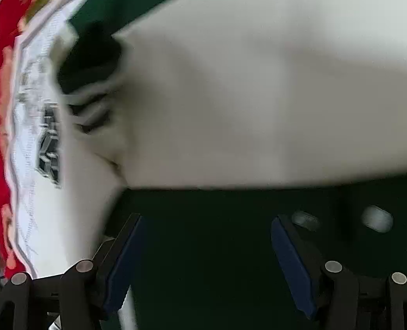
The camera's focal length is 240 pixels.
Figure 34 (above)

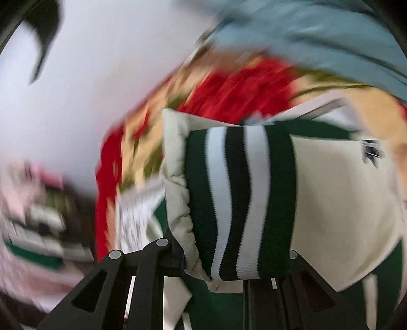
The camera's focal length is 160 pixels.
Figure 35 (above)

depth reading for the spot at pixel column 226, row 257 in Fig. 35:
61 mm
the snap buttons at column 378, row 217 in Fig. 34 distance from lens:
124 mm
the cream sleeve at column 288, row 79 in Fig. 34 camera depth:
153 mm
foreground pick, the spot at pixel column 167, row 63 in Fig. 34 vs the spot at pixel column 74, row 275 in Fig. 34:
the spot at pixel column 74, row 275 in Fig. 34
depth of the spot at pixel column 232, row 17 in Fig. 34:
172 mm
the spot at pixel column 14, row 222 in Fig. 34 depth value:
320 mm
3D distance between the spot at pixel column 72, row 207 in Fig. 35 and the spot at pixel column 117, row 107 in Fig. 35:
1338 mm
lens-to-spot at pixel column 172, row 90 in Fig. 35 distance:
670 mm
